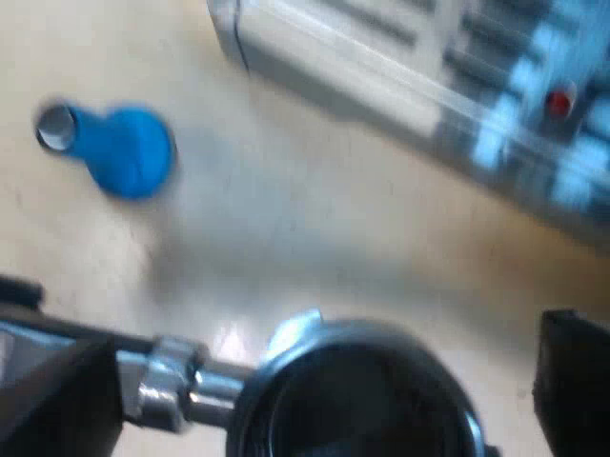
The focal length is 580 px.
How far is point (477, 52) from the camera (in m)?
0.239
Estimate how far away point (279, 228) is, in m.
0.315
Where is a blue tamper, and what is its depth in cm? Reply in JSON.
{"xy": [119, 148], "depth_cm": 29.8}
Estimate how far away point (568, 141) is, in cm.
23.1
